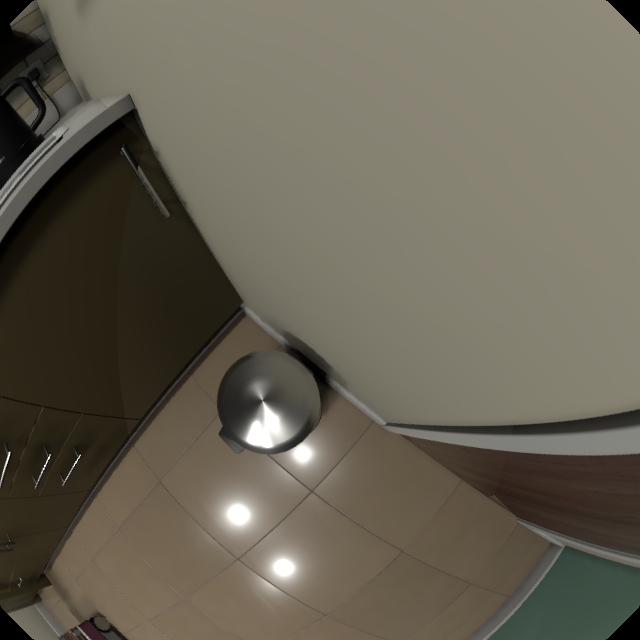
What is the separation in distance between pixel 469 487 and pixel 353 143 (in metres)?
1.14

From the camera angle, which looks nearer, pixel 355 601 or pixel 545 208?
pixel 545 208

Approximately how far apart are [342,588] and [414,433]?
79.3cm

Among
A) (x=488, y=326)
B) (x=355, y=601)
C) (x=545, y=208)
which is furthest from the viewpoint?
(x=355, y=601)

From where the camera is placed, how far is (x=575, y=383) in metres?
0.11

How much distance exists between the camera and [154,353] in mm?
641

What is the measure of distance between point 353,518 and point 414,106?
1.05 metres

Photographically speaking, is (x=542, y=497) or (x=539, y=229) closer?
(x=539, y=229)

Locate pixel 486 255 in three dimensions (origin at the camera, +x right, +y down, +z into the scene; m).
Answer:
(0.085, -0.033, 0.110)

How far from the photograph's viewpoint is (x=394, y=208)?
5.22 inches

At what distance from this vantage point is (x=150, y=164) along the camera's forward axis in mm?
327

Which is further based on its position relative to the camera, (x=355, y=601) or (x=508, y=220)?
(x=355, y=601)

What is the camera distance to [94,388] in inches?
19.08

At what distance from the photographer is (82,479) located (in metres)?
0.55

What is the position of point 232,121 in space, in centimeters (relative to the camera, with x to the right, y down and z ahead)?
(-6.8, -15.5, 15.2)

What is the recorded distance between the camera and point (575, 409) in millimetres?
118

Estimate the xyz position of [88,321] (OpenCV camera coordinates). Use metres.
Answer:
(-0.489, 0.003, 0.392)

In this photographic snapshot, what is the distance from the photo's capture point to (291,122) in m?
0.12

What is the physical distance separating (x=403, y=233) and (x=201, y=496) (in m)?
1.10

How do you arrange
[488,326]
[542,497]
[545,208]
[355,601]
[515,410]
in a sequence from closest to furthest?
[545,208] < [488,326] < [515,410] < [542,497] < [355,601]

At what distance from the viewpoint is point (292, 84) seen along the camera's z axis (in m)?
0.10

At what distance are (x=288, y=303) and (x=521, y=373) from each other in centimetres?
39.0

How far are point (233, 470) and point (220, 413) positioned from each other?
0.44m
